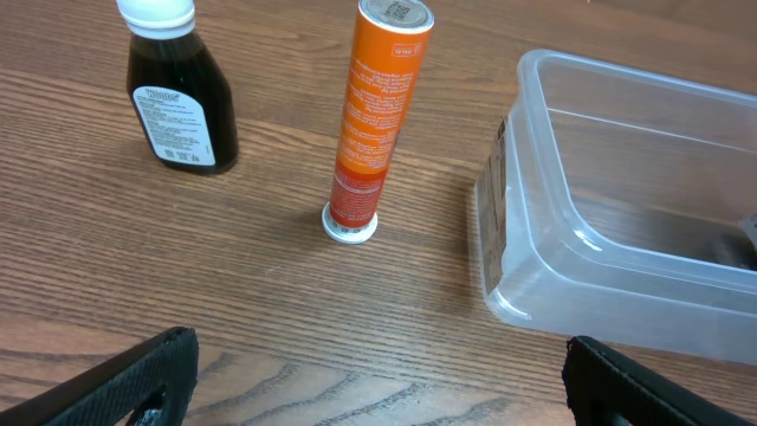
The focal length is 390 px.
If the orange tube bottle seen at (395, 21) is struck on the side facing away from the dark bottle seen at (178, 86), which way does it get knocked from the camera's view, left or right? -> left
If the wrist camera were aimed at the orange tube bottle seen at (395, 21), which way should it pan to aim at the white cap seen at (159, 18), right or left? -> left
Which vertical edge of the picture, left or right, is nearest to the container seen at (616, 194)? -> right
